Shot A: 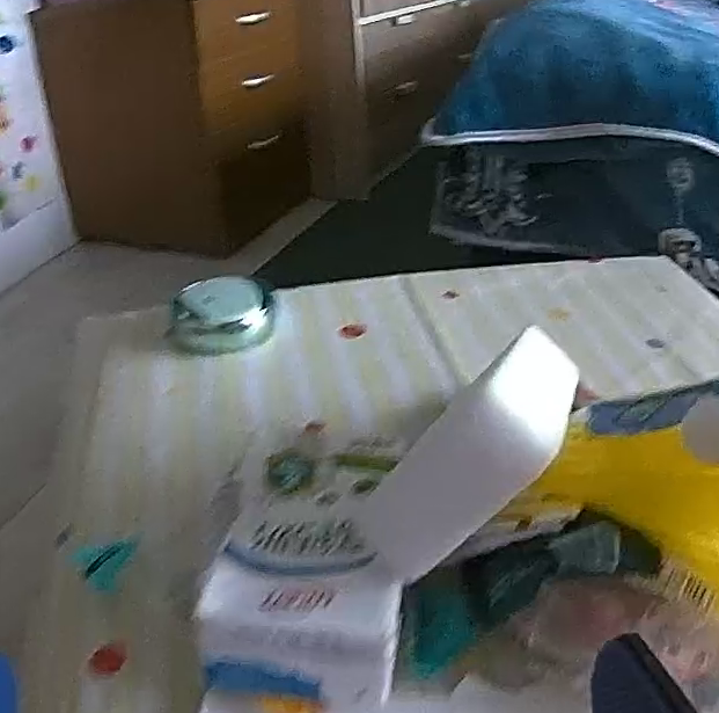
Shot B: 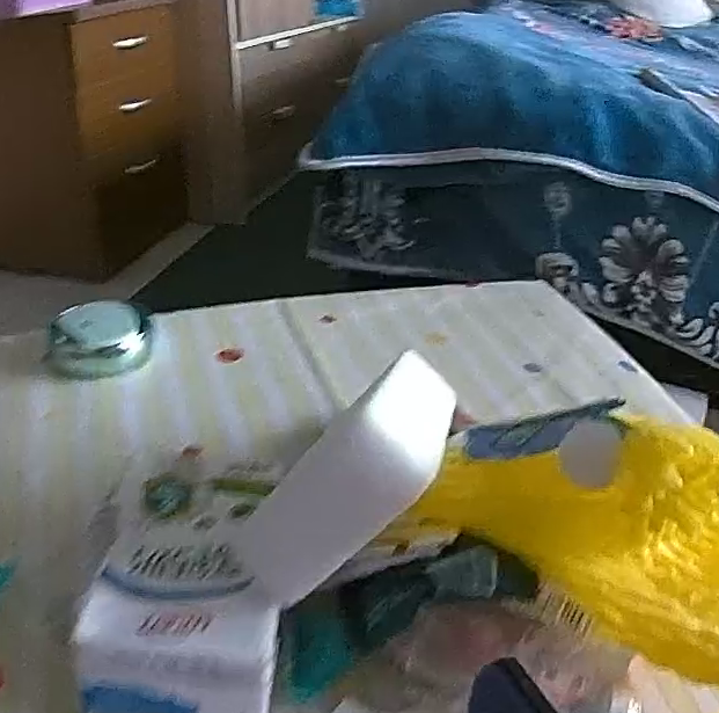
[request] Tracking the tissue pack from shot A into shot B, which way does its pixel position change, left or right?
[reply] left
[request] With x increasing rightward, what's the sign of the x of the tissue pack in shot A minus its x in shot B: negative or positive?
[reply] positive
